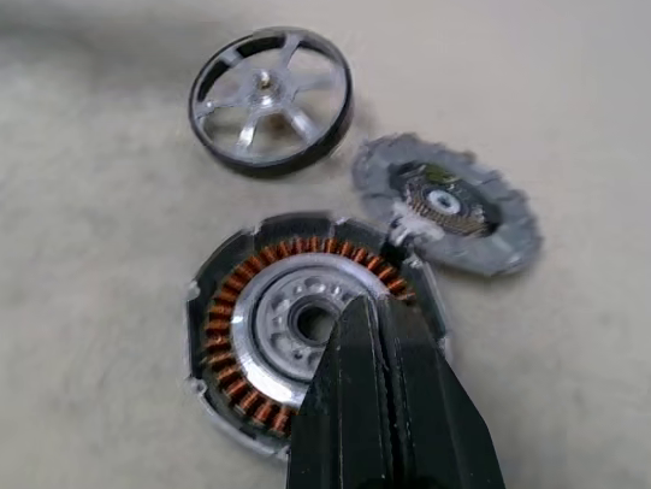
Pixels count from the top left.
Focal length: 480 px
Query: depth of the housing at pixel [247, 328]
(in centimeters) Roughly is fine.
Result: 14 centimeters.
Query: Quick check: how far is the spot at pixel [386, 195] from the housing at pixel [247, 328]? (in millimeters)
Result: 74 millimeters.
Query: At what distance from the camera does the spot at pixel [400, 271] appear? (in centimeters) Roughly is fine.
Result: 16 centimeters.
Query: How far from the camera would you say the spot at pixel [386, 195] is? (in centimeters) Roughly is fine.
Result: 18 centimeters.
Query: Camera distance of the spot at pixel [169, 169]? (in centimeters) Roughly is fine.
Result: 19 centimeters.
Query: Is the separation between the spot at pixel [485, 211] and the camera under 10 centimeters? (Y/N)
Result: N.
